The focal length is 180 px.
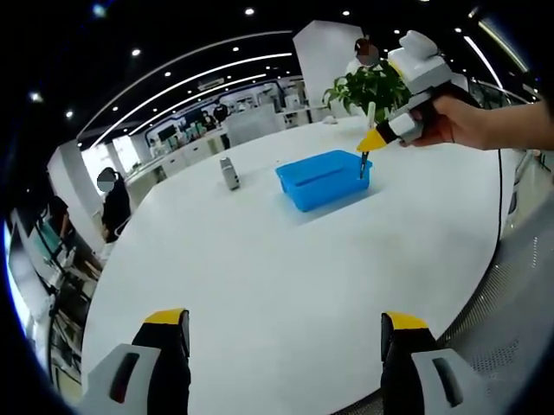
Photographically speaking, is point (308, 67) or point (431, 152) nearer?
point (431, 152)

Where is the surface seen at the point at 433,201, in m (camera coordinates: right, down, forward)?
(0.279, -0.041, 0.264)

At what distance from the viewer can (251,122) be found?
4.709 ft

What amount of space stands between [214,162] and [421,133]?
83.4 cm

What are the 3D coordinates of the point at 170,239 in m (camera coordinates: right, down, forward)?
(-0.276, 0.037, 0.370)

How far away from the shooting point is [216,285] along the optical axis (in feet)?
0.788

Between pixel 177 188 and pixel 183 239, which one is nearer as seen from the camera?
pixel 183 239

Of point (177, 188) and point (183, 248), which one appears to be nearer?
point (183, 248)

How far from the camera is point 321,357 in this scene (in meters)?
0.141

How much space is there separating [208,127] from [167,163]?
9.377 feet

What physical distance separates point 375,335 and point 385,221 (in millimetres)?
178

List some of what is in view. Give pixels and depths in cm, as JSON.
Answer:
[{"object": "white tabletop", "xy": [260, 259], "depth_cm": 26.3}]

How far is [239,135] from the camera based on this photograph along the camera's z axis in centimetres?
142.5

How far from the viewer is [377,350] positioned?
0.129 meters

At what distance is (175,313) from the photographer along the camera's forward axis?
8.3 centimetres

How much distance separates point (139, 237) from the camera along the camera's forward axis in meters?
0.426

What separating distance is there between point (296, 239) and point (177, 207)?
43.1 centimetres

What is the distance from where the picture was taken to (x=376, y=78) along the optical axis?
44.2 cm
